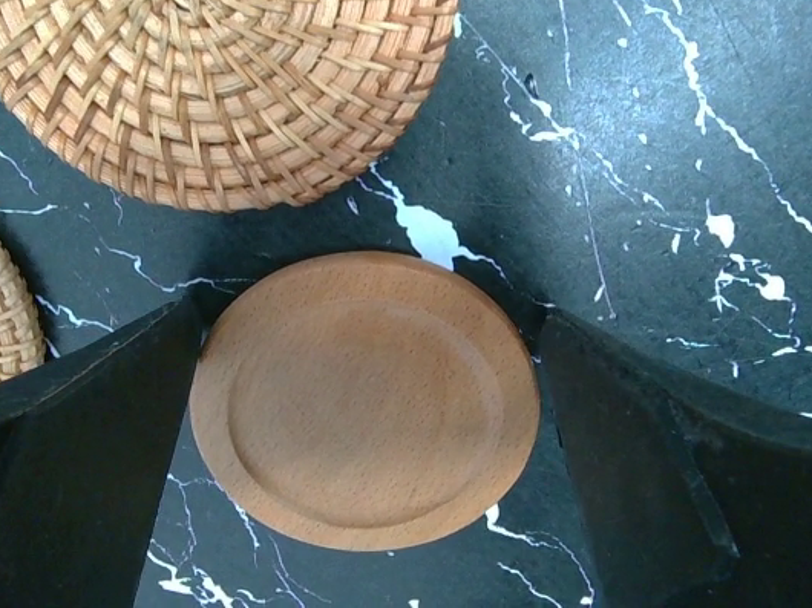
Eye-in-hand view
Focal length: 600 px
(1) gripper to the rattan coaster located at [219, 40]: go left or go right?
Solution: left
(2) what depth is the rattan coaster located at [219, 40] at
No need to be exact. Say it as you would aloud.
Solution: twelve centimetres
